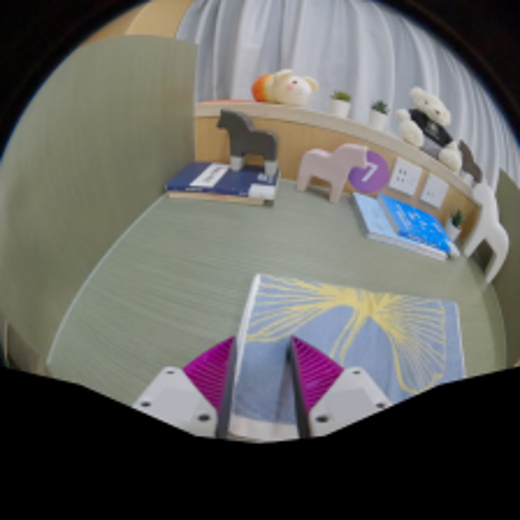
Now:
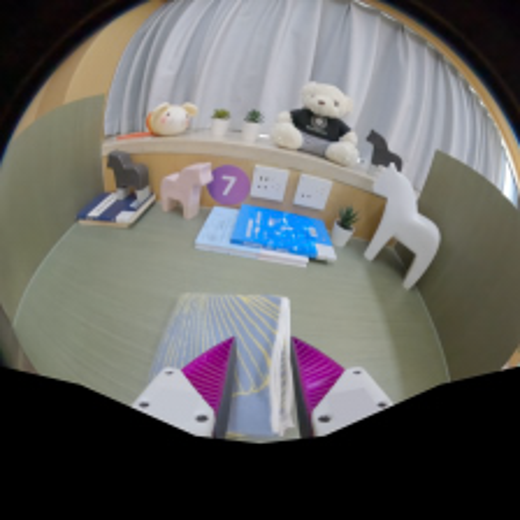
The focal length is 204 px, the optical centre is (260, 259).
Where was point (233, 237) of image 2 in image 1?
[399, 229]
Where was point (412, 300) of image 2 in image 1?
[489, 292]
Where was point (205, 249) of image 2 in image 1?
[376, 239]
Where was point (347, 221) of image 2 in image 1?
[457, 221]
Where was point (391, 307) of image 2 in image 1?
[485, 297]
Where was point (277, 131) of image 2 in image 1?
[408, 128]
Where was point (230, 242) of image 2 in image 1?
[397, 234]
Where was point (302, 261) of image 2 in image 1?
[443, 256]
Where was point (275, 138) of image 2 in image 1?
[406, 134]
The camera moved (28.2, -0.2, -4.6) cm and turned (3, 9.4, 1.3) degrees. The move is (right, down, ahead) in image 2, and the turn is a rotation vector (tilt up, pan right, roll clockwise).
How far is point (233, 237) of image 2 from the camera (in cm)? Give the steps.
Same point in image 1: (399, 229)
Lens distortion: too large to triangulate
Estimated depth ≈ 43.2 cm
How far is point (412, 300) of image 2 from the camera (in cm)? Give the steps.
Same point in image 1: (489, 292)
Lens distortion: too large to triangulate
Estimated depth ≈ 41.3 cm
